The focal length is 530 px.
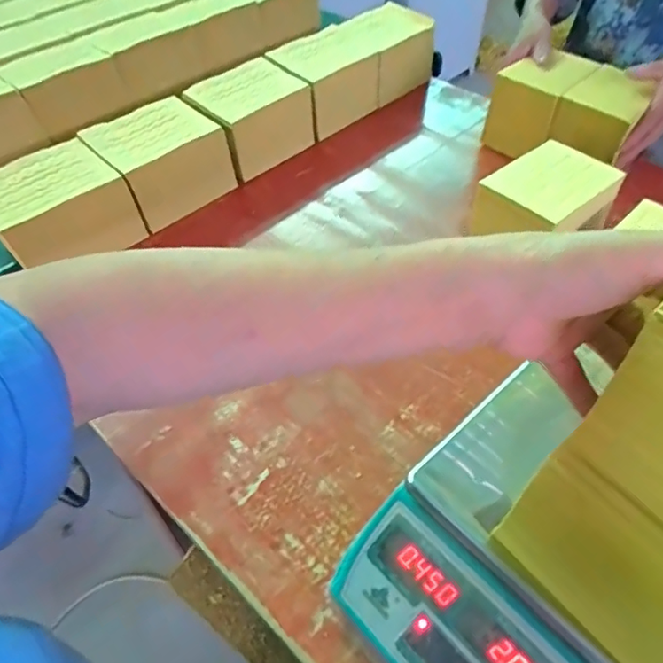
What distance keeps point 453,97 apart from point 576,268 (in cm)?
88.1

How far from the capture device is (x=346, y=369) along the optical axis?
60.6cm

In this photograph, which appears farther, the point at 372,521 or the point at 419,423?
the point at 419,423

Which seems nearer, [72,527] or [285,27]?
[285,27]

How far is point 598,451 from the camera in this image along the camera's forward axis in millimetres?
284

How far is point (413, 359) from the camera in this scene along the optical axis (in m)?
0.599

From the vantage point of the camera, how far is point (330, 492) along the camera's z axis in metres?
0.510

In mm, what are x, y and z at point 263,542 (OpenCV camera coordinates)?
(-62, 192, 483)

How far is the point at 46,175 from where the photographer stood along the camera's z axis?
0.679m

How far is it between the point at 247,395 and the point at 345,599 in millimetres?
243

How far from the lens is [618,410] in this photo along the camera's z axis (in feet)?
0.869

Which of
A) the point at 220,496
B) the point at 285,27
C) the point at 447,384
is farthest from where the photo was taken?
the point at 285,27

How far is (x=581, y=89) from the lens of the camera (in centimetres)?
80.6

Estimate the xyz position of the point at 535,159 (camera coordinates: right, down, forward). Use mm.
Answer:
(273, -229, 706)

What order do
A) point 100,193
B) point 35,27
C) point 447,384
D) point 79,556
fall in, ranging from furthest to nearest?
point 79,556 → point 35,27 → point 100,193 → point 447,384

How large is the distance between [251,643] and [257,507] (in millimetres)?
520

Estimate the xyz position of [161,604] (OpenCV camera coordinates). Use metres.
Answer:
(-0.383, 0.615, 1.195)

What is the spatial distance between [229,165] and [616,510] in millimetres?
688

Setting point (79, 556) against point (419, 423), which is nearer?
point (419, 423)

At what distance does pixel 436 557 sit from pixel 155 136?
665mm

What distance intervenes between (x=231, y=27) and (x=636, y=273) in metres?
1.013

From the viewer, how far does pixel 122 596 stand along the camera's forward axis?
1.219m

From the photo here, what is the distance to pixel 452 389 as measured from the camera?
589 mm
